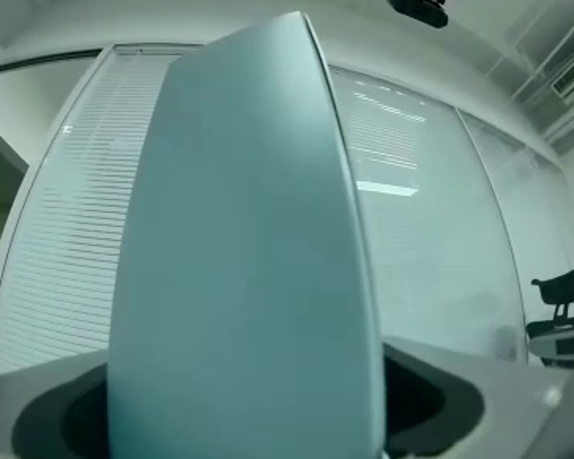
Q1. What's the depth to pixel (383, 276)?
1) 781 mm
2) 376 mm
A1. 1

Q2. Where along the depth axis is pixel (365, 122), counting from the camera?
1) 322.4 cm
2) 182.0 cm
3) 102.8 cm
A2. 3

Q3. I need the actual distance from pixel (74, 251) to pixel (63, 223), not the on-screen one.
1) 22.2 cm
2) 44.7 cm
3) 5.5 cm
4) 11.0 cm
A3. 4

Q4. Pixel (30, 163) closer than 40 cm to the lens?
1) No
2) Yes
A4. 1

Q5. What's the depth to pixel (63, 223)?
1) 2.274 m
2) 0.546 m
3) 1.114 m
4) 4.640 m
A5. 2

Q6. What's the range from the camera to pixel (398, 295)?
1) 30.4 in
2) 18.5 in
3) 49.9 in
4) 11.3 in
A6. 1

